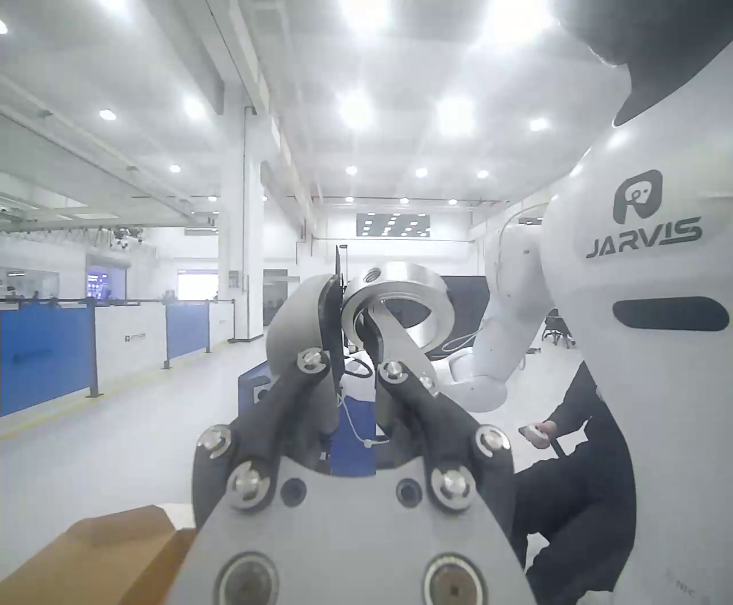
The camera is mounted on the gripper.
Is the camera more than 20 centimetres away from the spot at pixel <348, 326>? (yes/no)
no

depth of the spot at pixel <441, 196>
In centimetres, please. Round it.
It's about 785 centimetres away.

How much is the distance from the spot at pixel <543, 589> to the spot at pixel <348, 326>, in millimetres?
roughly 1022 millimetres

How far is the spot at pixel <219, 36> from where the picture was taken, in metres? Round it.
Roughly 3.41 metres from the viewpoint.

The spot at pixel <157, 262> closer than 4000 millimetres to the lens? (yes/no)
no

